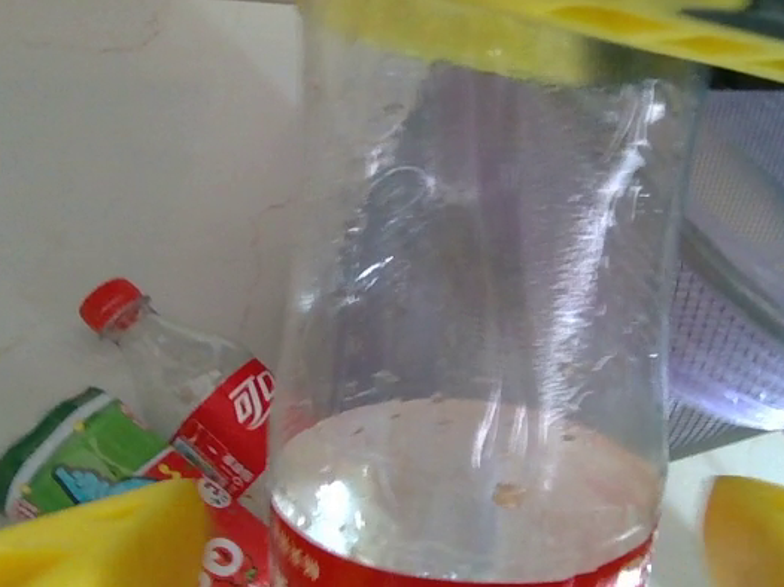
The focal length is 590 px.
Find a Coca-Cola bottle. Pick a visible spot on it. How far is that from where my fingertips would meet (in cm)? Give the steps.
Where the fingertips would meet: pixel (453, 509), depth ≈ 9.4 cm
Coca-Cola bottle: pixel (206, 392), depth ≈ 29.2 cm
Forward = object depth - fingertip depth = 29.2 - 9.4 = 19.8 cm
Right of the fingertips ≈ -12.0 cm
Down from the fingertips ≈ 1.6 cm
Distance = sqrt(forward^2 + right^2 + down^2) = sqrt(19.8^2 + (-12.0)^2 + 1.6^2) = 23.2 cm
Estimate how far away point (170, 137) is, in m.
0.428
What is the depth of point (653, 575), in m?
0.456
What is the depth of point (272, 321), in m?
0.394
